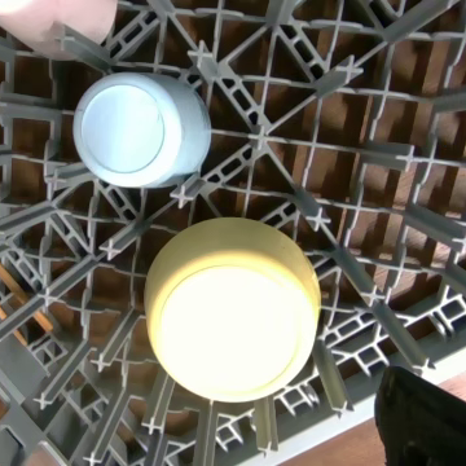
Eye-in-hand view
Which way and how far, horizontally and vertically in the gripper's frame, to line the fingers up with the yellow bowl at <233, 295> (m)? right by 0.033 m, down by 0.061 m
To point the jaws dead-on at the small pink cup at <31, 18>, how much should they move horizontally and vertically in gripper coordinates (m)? left by 0.077 m, up by 0.082 m
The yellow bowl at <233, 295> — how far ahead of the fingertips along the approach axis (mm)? ~131 mm
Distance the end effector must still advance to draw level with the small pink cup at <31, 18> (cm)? ~17.8 cm
